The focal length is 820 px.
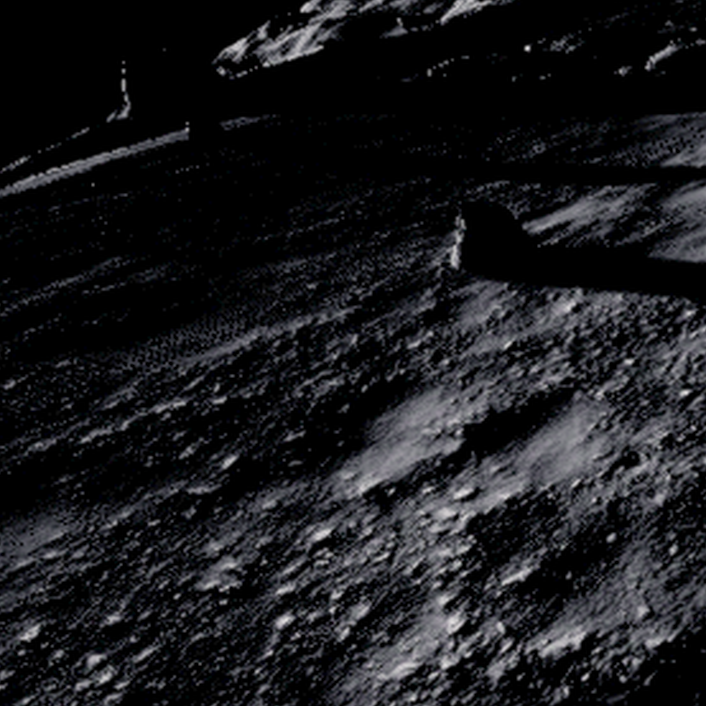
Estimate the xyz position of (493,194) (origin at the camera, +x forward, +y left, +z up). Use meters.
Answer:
(8.78, -1.57, 1.73)

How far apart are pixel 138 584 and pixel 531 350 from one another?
2531 mm

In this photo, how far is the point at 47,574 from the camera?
4.09 meters

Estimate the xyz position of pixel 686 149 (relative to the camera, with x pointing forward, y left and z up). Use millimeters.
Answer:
(8608, -3720, 2261)

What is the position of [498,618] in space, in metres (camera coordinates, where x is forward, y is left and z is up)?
(2.91, -0.54, -0.96)

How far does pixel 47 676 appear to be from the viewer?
3412 mm

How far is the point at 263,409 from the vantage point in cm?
521

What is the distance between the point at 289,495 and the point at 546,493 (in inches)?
53.4

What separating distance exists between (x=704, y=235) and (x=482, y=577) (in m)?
3.76

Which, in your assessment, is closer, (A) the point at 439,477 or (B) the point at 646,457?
(B) the point at 646,457

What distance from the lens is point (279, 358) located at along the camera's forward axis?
594 cm

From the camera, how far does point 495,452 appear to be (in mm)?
3947

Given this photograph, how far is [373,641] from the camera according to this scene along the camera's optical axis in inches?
119

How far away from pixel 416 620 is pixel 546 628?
510mm

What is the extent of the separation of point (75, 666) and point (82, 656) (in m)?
0.05

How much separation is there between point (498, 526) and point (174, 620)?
1.40m

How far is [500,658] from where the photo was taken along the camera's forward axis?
8.96ft

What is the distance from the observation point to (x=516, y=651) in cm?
274

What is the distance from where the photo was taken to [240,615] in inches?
135
